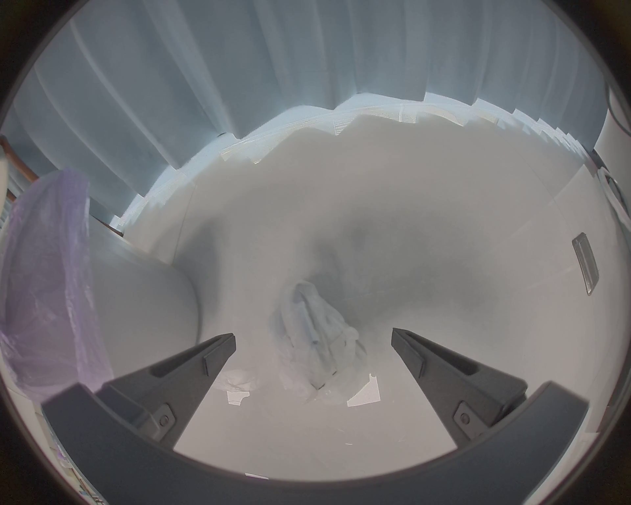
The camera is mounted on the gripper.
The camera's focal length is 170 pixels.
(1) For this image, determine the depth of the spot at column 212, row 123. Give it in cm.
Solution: I'd estimate 33.9 cm.
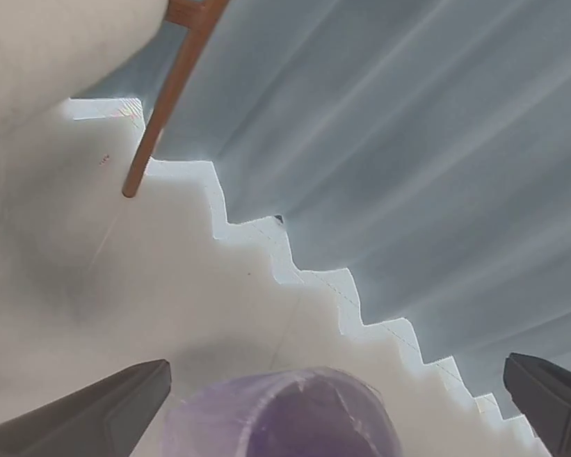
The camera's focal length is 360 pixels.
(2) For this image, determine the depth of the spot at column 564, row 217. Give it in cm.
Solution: I'd estimate 46.8 cm.
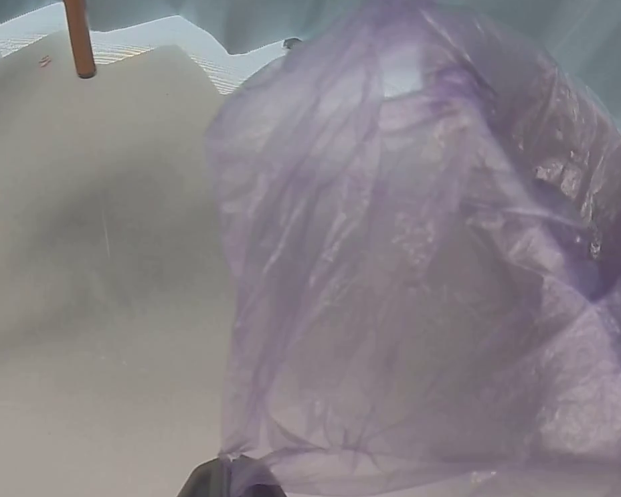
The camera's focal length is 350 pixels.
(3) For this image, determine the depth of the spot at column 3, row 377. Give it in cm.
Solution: I'd estimate 18.8 cm.
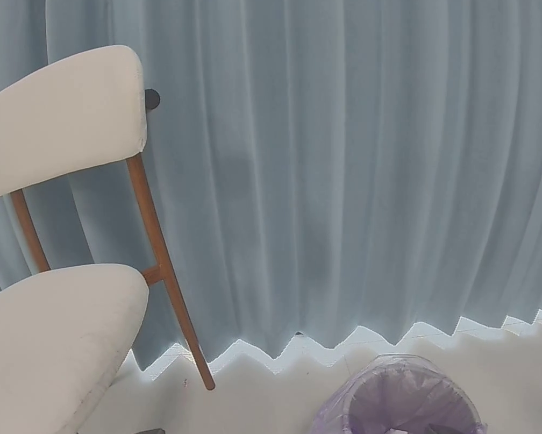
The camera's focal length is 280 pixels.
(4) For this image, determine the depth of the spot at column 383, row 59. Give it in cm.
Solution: I'd estimate 59.2 cm.
